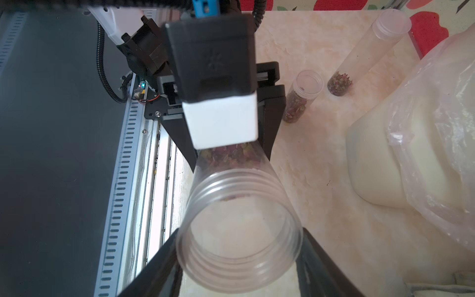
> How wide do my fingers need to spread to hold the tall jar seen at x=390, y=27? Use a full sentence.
The tall jar seen at x=390, y=27 is roughly 2.1 in across.
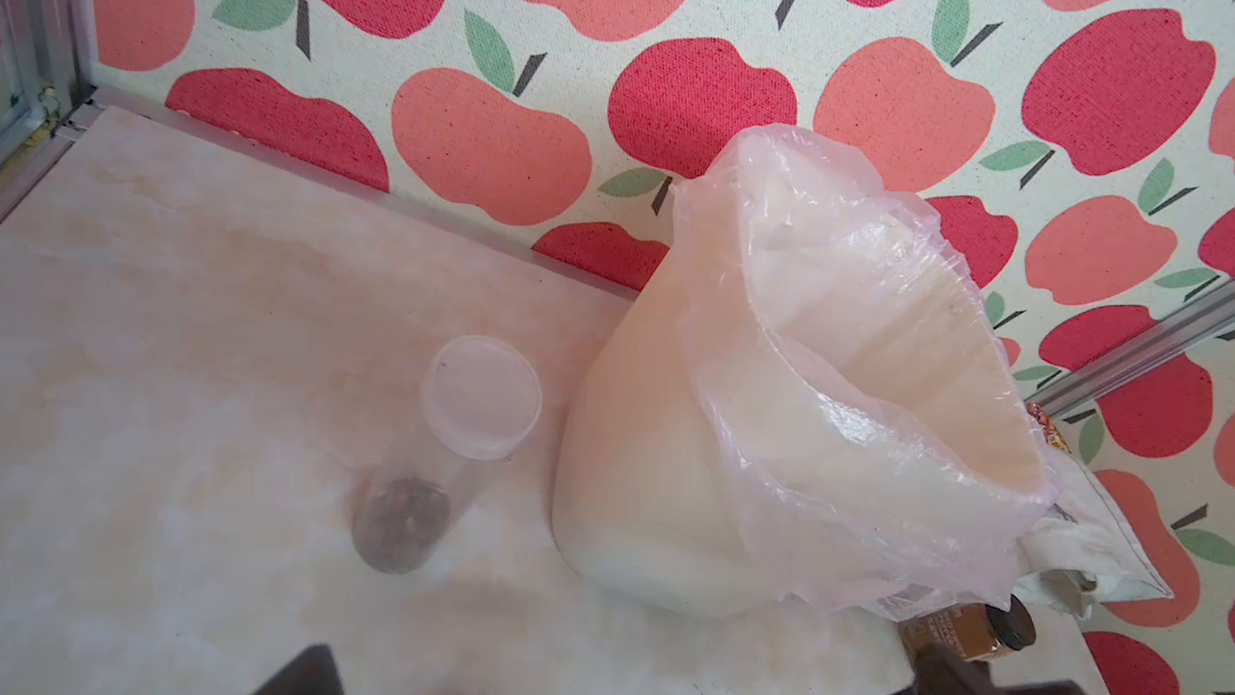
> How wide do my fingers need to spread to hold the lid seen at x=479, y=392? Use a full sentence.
The lid seen at x=479, y=392 is roughly 2.1 in across.
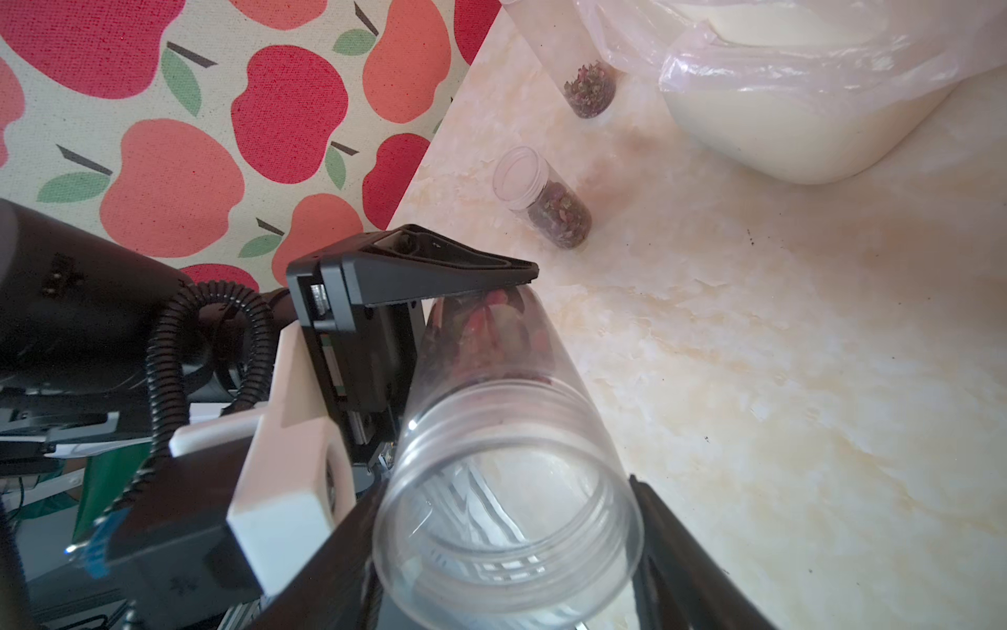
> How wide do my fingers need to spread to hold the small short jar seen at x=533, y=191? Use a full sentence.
The small short jar seen at x=533, y=191 is roughly 2.0 in across.
